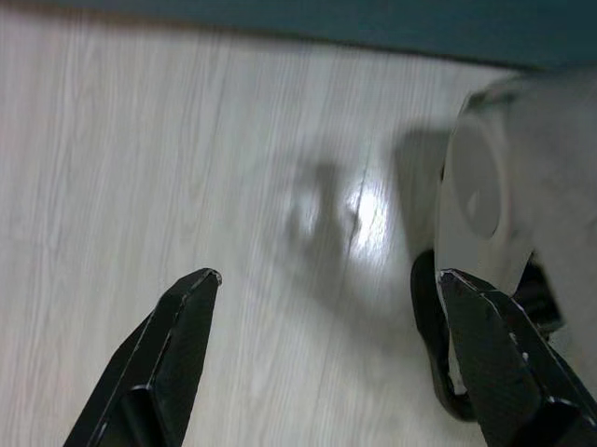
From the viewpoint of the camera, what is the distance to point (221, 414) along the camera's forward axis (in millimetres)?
495

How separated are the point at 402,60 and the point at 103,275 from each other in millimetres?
479

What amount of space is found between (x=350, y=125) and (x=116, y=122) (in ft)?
1.027

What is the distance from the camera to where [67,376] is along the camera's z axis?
0.522 metres

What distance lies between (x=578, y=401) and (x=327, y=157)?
43.0 centimetres

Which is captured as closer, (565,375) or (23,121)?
(565,375)

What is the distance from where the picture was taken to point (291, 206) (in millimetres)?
487

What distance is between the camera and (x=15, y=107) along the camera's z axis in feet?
1.728

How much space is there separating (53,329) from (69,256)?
0.104 m

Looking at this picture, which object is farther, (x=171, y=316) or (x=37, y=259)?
(x=37, y=259)

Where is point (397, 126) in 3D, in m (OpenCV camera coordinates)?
(0.117, -0.118, 0.465)

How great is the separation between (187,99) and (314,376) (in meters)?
0.395

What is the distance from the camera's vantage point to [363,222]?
18.79 inches

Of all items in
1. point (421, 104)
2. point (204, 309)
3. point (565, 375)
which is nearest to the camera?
point (565, 375)

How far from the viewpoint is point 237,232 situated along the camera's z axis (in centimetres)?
49.4

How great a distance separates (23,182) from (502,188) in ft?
1.957

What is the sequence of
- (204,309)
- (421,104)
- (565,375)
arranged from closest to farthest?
(565,375), (204,309), (421,104)

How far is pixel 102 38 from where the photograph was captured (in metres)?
0.510

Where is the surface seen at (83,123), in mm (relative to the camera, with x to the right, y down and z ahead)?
(-299, -136, 516)

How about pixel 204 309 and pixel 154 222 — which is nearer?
pixel 204 309

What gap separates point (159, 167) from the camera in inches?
19.80

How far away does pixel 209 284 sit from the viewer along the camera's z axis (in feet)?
0.346

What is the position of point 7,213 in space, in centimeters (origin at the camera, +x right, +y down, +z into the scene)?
(-41.5, -1.3, 53.2)
